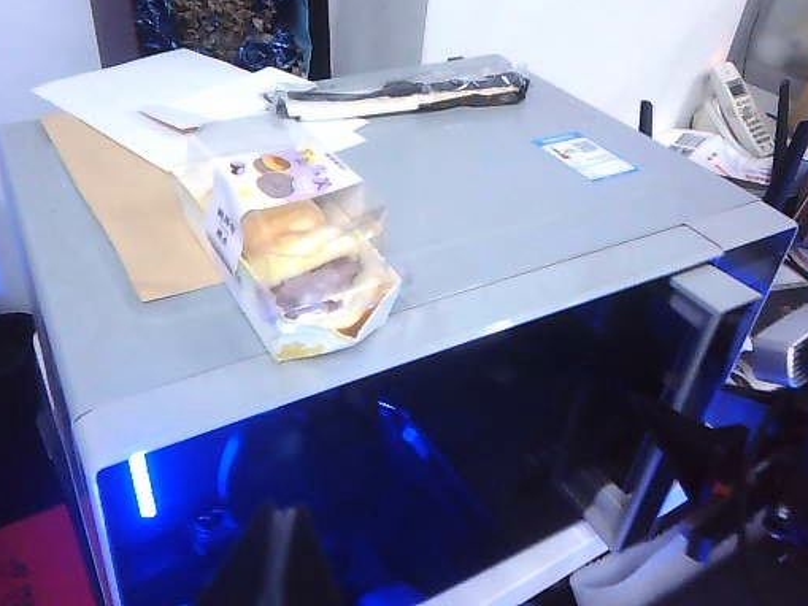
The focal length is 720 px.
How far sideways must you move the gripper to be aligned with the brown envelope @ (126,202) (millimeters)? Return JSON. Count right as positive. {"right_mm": -129}
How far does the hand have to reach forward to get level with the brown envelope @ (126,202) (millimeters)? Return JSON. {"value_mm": 316}
